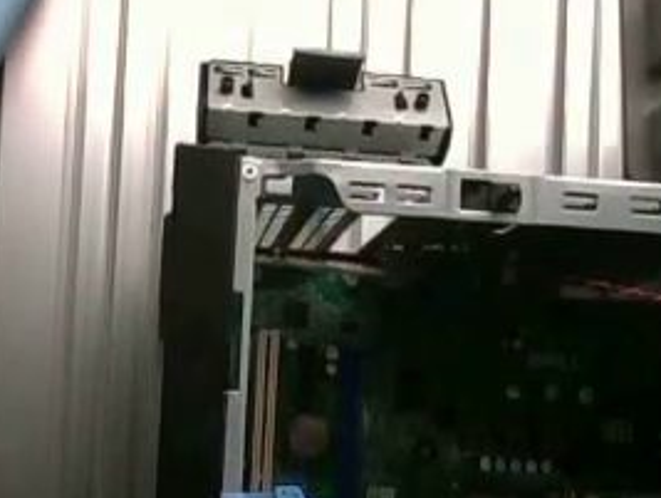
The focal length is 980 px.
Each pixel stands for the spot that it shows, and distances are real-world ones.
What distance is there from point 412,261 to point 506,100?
11.2 centimetres

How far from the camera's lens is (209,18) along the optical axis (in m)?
0.496

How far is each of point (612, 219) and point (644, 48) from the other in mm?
227

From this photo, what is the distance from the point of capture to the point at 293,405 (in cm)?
45.0

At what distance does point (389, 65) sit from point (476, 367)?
156 mm

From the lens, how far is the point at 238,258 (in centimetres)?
30.4

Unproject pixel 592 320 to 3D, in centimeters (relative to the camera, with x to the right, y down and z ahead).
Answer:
(12.4, 3.6, 48.3)

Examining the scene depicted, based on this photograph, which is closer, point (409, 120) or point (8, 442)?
point (409, 120)

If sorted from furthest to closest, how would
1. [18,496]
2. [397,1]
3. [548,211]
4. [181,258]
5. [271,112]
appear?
[397,1], [18,496], [271,112], [548,211], [181,258]

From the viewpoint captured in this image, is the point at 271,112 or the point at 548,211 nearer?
the point at 548,211

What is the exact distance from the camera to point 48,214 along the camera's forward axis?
0.464 meters

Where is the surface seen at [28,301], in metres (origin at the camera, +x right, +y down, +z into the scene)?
(-0.143, 0.024, 0.455)

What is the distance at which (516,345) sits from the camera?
0.473 m

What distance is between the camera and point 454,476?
0.459 metres

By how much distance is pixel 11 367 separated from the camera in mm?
448

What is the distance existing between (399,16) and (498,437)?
0.213 m

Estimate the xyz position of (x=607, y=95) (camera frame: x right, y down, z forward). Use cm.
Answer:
(13.7, -7.4, 52.3)

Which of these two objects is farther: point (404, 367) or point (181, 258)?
point (404, 367)

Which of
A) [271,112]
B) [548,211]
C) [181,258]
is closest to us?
[181,258]

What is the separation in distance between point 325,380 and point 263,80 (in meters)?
0.153

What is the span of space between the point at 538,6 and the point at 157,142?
20.4cm

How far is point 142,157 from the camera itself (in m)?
0.477

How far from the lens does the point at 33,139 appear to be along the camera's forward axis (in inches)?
18.46
